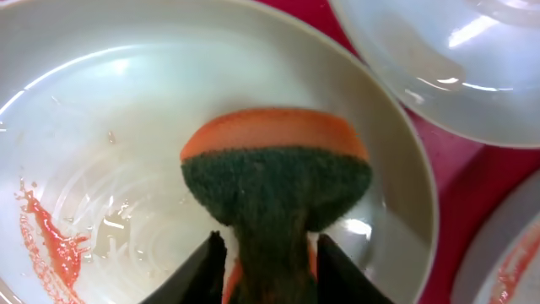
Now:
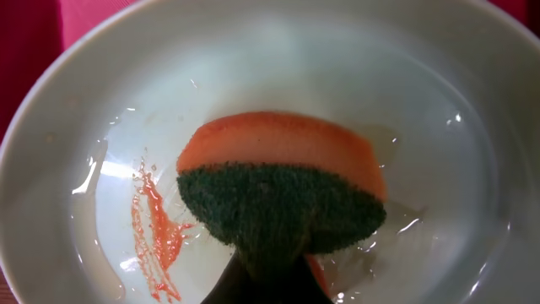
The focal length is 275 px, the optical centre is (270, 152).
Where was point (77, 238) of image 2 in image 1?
out of view
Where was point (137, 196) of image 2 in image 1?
[23, 215]
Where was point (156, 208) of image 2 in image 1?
[46, 224]
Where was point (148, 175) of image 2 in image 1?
[30, 192]
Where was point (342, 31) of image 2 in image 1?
[180, 38]
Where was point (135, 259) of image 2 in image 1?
[36, 280]
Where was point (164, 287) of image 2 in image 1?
out of view
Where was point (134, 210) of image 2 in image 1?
[24, 230]
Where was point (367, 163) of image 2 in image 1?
moved
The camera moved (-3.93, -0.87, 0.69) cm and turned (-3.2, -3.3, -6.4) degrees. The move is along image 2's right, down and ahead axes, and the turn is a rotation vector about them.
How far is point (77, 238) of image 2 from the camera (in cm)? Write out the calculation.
In image 1: out of view, so can't triangulate
Depth by eye ~ 10.7 cm
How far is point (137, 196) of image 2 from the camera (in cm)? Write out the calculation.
In image 1: (23, 215)
Lens distortion: small
Without the rotation = (23, 215) rotated by (3.2, 3.3, 6.4) degrees = (48, 171)
Shift in x = 48 - 137 = -89 px
Pixels from centre = 48 - 270 = -222 px
Depth = (focal length * move right - pixels from centre * move ahead) / shift = (275 * (-3.93) - (-222) * 0.69) / (-89) = (-1080.75 - (-153.18)) / (-89) = -927.57 / (-89) = 10.4 cm
